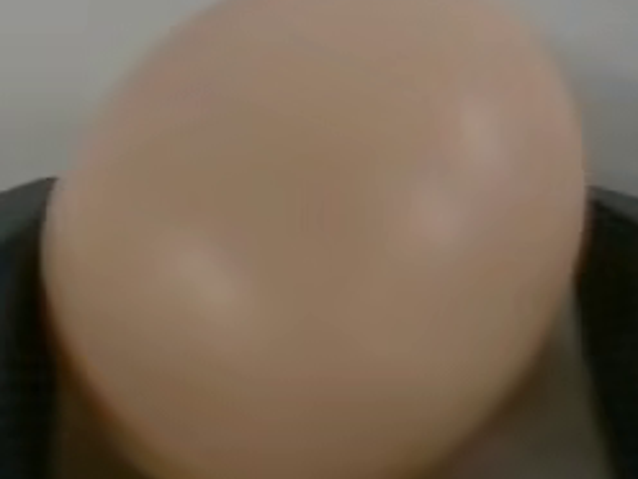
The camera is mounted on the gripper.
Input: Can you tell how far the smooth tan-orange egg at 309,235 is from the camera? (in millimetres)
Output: Roughly 73 mm from the viewpoint.
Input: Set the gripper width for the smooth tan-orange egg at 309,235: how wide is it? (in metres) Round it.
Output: About 0.05 m, judging by the image.
